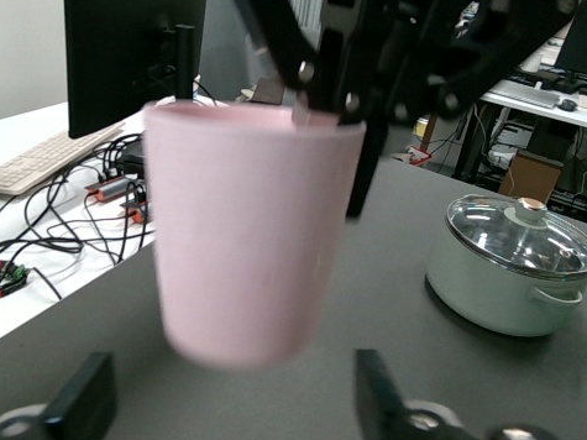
1. how far left-right is the pink cup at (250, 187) relative to the hand
Use centimeters. Leave out the unit. Count left as positive.
-0.6
2. The pink cup — depth in centimeters? Leave out the unit.
14.4
